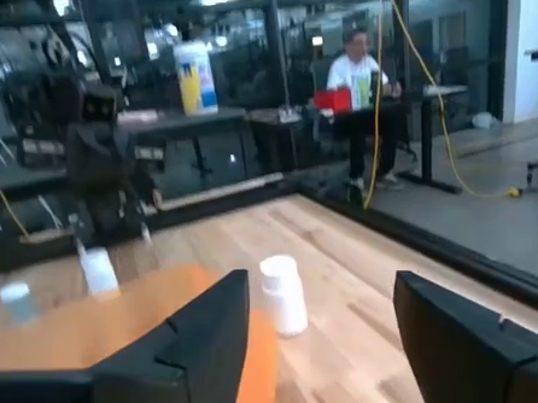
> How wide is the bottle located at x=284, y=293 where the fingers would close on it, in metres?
The bottle located at x=284, y=293: about 0.035 metres.
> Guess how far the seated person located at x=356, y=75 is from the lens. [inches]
Approximately 118.0 inches.
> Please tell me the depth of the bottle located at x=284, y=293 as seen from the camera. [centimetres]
37.3 centimetres.
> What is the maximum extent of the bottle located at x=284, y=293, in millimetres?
Approximately 81 millimetres.
